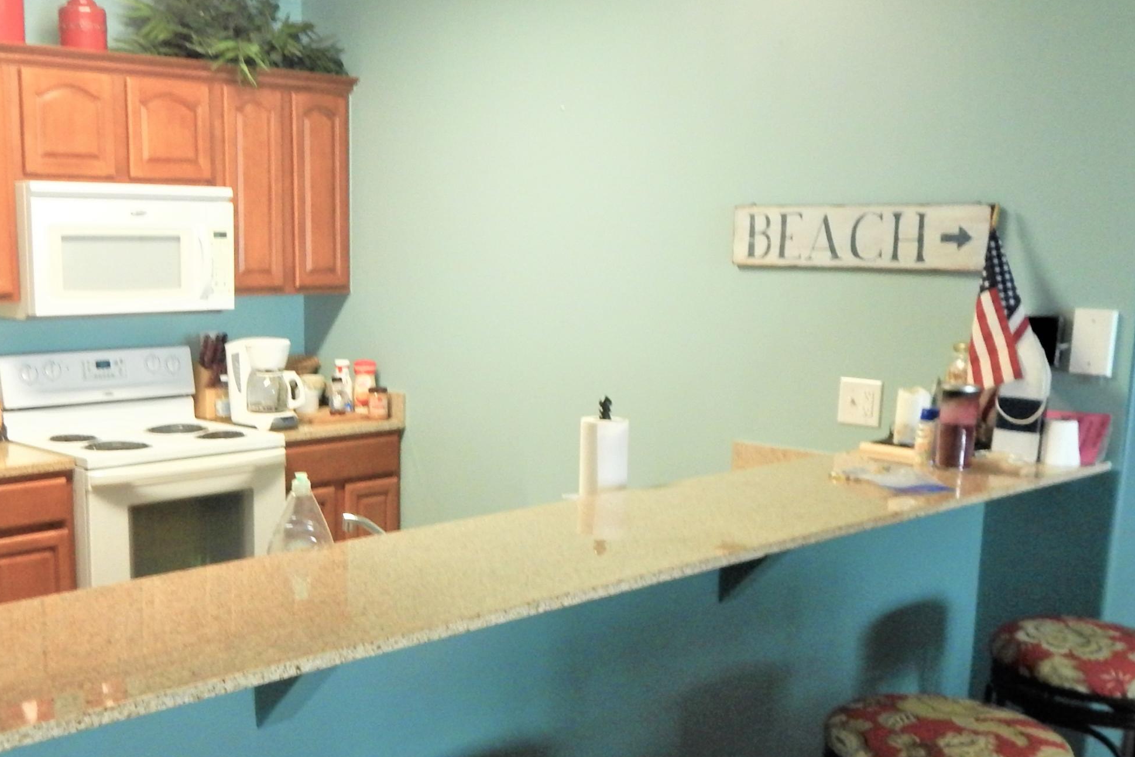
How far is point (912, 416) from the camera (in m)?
3.159
